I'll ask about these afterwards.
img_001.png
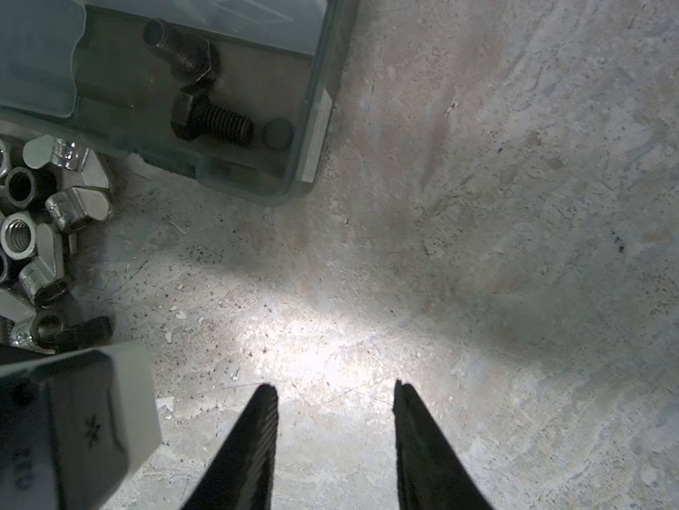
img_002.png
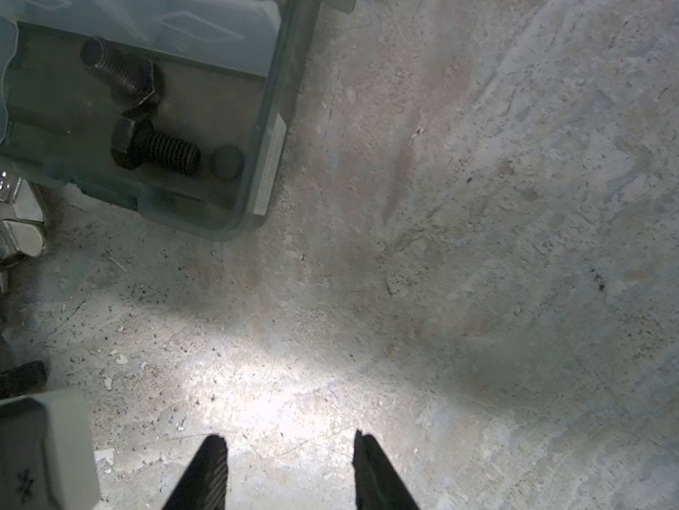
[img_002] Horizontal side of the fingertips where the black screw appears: left
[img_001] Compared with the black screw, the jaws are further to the right in the image.
